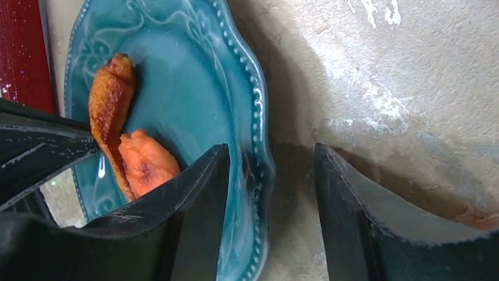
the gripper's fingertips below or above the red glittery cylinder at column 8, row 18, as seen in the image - below
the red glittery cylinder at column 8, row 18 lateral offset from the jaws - left by 22.7 cm
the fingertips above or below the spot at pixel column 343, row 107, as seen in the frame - below
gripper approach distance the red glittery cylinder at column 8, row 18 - 17.8 cm
